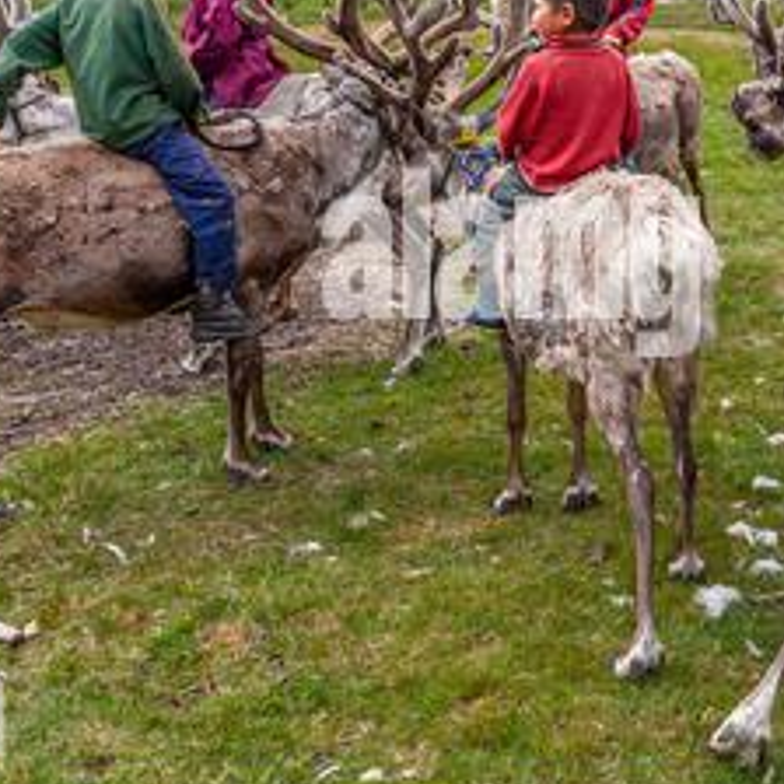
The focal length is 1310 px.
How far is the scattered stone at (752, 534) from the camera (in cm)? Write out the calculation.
Endpoints: (726, 527), (779, 543)
Real size ≈ 32.3 cm
Apparent size = √((779 - 726)² + (543 - 527)²) = 55 px
Depth = focal length × real size / apparent size = 1310 × 32.3 / 55 = 769.3 cm
